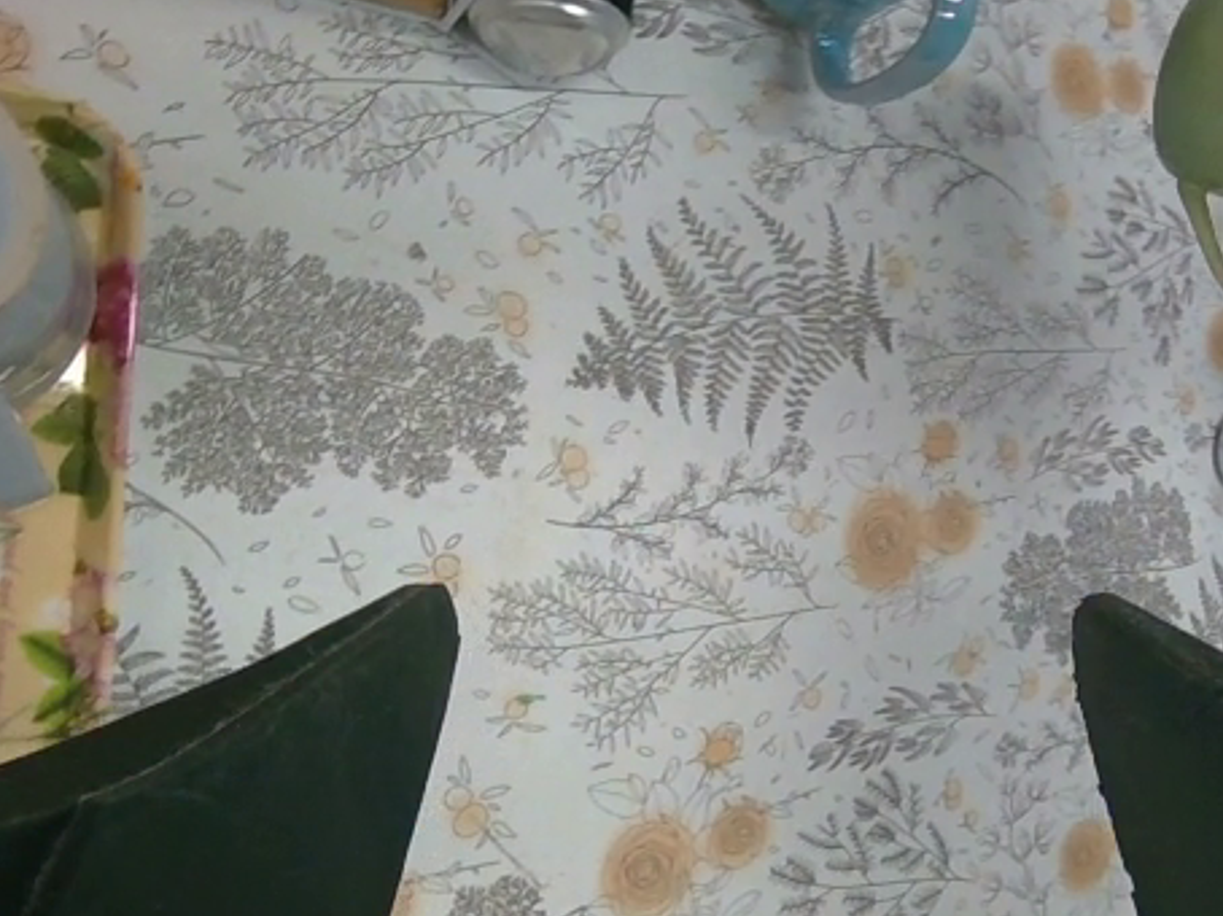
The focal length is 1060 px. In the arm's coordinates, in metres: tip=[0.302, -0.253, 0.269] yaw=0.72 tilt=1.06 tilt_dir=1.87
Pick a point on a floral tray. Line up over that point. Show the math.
Floral tray: pixel (22, 585)
Spot straight below the gripper: (332, 564)
Error right in the image ≈ -0.085 m
Error up in the image ≈ -0.005 m
Image right, in the arm's axes = (cos(yaw), sin(yaw)) = (cos(0.72), sin(0.72)) = (0.752, 0.659)
Image up, in the arm's axes = (-sin(yaw), cos(yaw)) = (-0.659, 0.752)
Move = error right × image right + error up × image up = -0.085 × (0.752, 0.659) + (-0.005) × (-0.659, 0.752) = (-0.061, -0.060) m
Goal = tip + move = (0.302, -0.253) + (-0.061, -0.060) = (0.241, -0.313) m
Length of the move = √((-0.061)² + (-0.060)²) = 0.086 m
Lined up before moving (within 0.02 m)? 0.086 ≥ 0.02, so no
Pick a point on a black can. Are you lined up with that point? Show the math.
Black can: pixel (550, 14)
Spot straight below the gripper: (332, 564)
Error right in the image ≈ 0.049 m
Error up in the image ≈ 0.177 m
Image right, in the arm's axes = (cos(yaw), sin(yaw)) = (cos(0.72), sin(0.72)) = (0.752, 0.659)
Image up, in the arm's axes = (-sin(yaw), cos(yaw)) = (-0.659, 0.752)
Move = error right × image right + error up × image up = 0.049 × (0.752, 0.659) + 0.177 × (-0.659, 0.752) = (-0.080, 0.165) m
Goal = tip + move = (0.302, -0.253) + (-0.080, 0.165) = (0.222, -0.088) m
Length of the move = √((-0.080)² + 0.165²) = 0.183 m
Lined up (within 0.02 m)? 0.183 ≥ 0.02, so no
